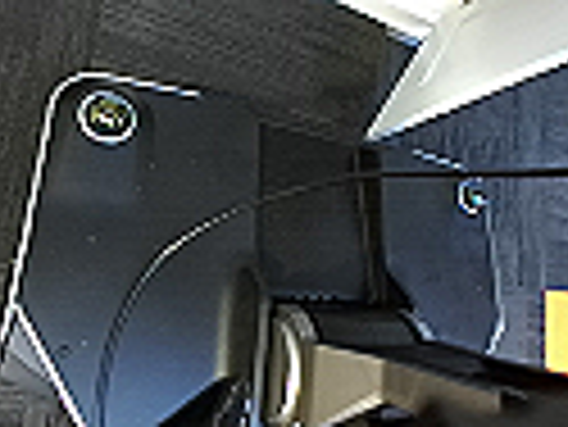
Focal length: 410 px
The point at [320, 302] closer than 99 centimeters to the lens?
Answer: yes
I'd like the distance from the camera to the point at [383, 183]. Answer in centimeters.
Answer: I'd say 59.0 centimeters.
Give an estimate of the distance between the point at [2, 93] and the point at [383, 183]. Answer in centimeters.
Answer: Straight line: 58.9 centimeters.
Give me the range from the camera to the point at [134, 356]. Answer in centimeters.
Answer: Estimated at 39.0 centimeters.
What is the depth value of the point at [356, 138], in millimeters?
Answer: Close to 920 millimeters.
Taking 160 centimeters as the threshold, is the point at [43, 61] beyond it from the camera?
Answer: no
